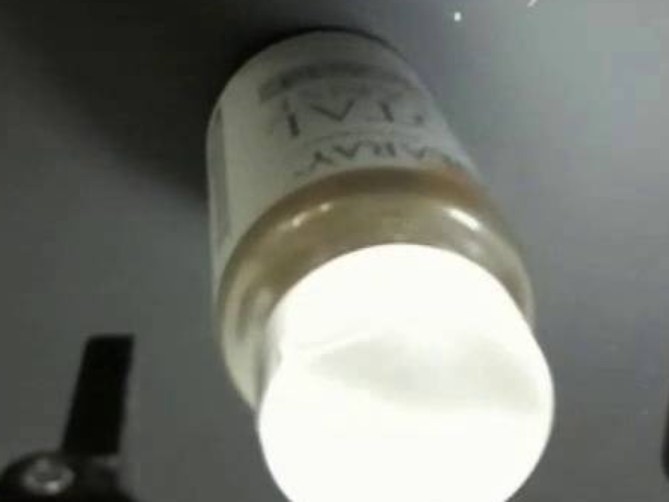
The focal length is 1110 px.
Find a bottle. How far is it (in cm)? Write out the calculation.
Pixel: (372, 281)
Edge pixels: (219, 335), (509, 239)
Size in the image = sqrt((509 - 219)^2 + (335 - 239)^2) = 305 px
Actual size: about 4.6 cm
Distance from the camera = focal length * actual size / size in the image = 1110 * 4.6 / 305 = 16.7 cm
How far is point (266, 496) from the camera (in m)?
0.296
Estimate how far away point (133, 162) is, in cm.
25.1
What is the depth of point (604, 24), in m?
0.238
